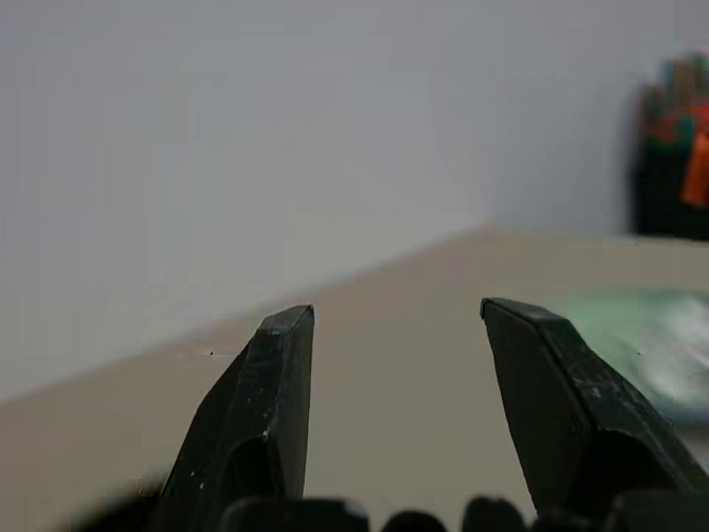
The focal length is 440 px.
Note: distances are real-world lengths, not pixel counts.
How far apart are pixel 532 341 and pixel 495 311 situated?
2.0 centimetres

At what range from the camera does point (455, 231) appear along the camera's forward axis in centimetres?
88.3

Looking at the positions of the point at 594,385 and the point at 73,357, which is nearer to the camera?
the point at 594,385

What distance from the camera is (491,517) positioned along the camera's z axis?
0.055 metres

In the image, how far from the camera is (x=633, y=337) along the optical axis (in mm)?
397

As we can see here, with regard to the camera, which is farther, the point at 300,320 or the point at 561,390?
the point at 300,320

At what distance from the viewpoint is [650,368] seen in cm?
34.4

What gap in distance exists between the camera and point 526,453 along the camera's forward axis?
0.081 m

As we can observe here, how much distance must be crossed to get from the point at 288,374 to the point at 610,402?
49mm

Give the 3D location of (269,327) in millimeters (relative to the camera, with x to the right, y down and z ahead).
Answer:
(-16, 11, 81)

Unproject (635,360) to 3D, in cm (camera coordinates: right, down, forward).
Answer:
(23.3, 7.7, 35.9)

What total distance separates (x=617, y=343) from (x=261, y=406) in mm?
417

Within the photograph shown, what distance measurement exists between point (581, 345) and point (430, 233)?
2.585 feet

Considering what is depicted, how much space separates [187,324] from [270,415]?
604 millimetres

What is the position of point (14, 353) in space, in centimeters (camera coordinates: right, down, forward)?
(-40.4, 10.1, 51.3)

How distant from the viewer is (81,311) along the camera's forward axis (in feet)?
1.788

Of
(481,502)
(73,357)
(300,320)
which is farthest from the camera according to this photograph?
(73,357)

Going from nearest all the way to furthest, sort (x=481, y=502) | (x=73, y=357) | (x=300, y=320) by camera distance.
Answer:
(x=481, y=502)
(x=300, y=320)
(x=73, y=357)

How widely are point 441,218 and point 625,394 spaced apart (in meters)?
0.813

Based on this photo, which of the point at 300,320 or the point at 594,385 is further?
the point at 300,320

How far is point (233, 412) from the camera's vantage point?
6.3 cm

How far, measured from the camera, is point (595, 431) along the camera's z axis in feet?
0.202

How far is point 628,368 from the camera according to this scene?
0.351 metres
